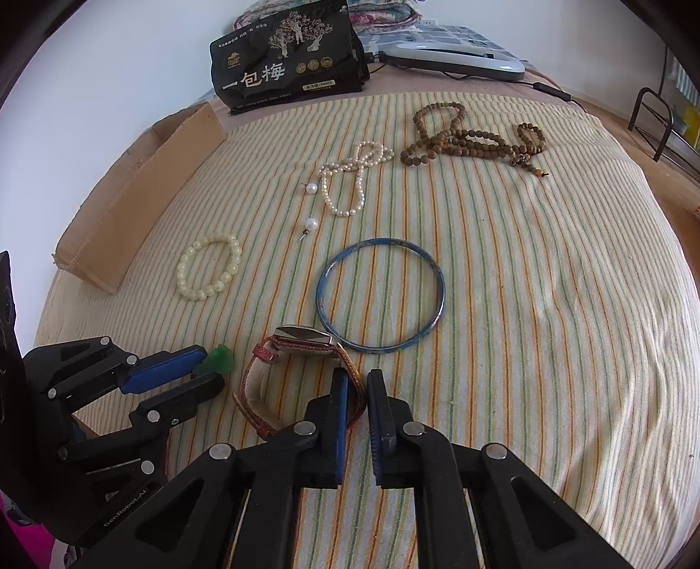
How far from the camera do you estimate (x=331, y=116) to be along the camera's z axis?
0.854ft

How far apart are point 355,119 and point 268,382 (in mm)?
255

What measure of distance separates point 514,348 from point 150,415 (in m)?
0.186

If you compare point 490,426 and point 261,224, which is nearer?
point 490,426

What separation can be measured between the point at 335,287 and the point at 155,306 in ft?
0.499

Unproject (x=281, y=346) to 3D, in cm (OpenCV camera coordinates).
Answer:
(-3.3, 2.9, 12.5)

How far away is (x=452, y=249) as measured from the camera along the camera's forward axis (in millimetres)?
151

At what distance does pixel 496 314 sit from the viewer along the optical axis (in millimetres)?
127

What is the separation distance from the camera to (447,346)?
4.93 inches

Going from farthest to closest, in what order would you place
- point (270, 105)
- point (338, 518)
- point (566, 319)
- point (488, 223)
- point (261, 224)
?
point (270, 105) → point (261, 224) → point (488, 223) → point (566, 319) → point (338, 518)

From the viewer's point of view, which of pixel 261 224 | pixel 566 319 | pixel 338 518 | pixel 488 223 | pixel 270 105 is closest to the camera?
pixel 338 518

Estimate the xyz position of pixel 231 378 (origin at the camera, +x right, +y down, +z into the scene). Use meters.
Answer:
(-0.069, 0.053, 0.140)

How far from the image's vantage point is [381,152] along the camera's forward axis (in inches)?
7.98

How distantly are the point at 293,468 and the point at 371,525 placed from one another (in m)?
0.072

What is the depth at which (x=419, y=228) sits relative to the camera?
0.162 metres

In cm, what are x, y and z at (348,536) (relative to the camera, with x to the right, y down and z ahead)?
(-0.1, 11.7, 8.6)

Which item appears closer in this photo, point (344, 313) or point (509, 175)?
point (344, 313)

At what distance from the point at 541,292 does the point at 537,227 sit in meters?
0.049

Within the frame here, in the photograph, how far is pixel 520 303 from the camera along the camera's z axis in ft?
0.415

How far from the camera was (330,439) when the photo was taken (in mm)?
73

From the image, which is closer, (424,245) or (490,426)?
(490,426)

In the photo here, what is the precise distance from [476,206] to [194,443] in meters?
0.234

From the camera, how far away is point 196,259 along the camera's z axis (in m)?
0.192
